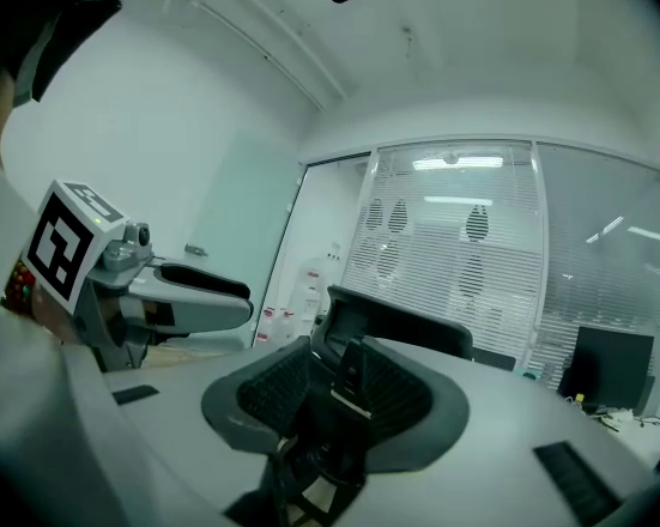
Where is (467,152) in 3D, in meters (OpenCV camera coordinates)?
(0.981, -0.770, 0.959)

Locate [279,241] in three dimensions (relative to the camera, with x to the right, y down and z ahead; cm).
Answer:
(-58.3, -25.2, 204.6)

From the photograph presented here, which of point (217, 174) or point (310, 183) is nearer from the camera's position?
point (217, 174)

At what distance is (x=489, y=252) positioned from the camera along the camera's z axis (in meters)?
0.822

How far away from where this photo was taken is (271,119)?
171.1 cm

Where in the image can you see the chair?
(398, 331)

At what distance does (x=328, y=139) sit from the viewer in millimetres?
1822

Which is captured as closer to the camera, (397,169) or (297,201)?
(397,169)

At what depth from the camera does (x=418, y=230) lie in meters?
1.114

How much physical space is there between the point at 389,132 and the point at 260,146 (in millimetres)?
1375

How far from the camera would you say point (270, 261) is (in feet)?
6.599

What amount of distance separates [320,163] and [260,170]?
2.243 ft

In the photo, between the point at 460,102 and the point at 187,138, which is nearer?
the point at 460,102

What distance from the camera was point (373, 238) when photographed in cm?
131.1

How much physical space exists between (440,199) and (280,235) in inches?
64.59

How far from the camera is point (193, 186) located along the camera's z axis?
1.393 m

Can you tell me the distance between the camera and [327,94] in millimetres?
1930

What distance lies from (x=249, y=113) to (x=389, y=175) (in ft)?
5.587
